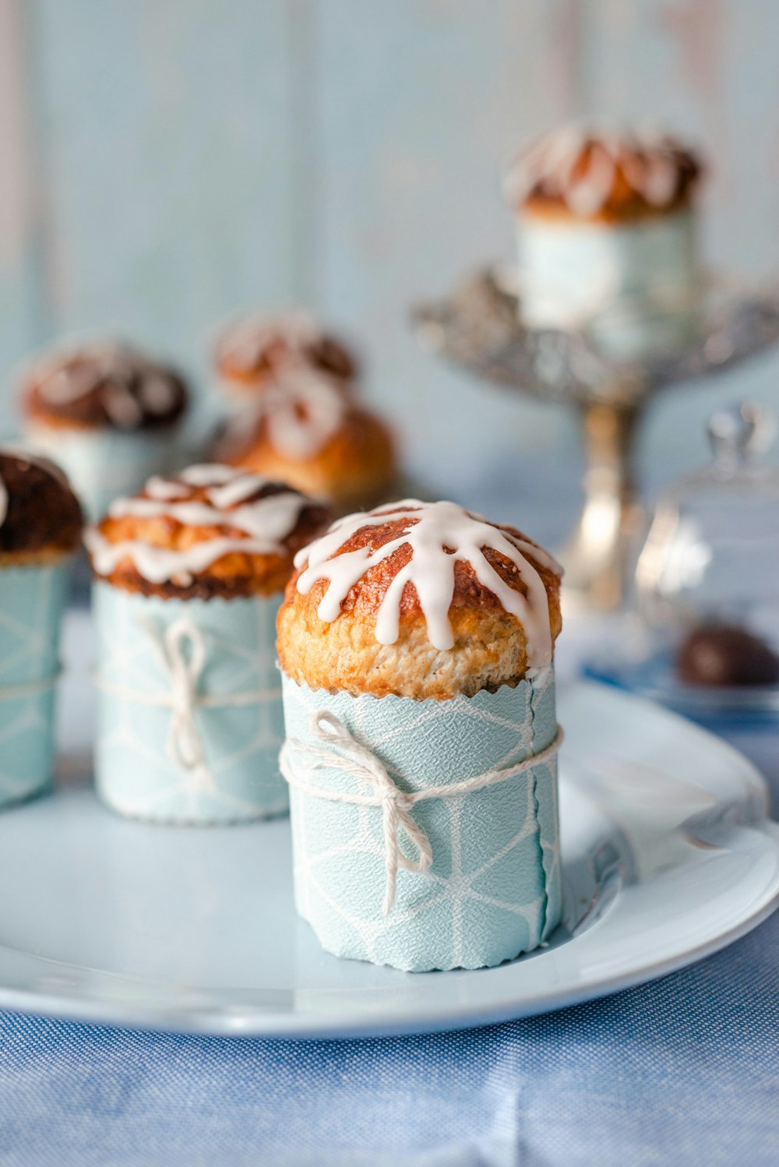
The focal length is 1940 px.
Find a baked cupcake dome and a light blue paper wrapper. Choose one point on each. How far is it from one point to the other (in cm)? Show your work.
Baked cupcake dome: pixel (420, 604), depth ≈ 37.9 cm
Light blue paper wrapper: pixel (462, 831), depth ≈ 38.7 cm
Offset across the image ≈ 4.6 cm
Depth offset = 38.7 - 37.9 = 0.8 cm
Distance = √(offset across the image² + depth offset²) = √(4.6² + 0.8²) = 4.7 cm
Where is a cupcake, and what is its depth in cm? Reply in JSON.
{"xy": [421, 738], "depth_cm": 38.3}
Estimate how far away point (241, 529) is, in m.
0.461
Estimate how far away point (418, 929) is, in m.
0.389
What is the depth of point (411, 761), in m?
0.384
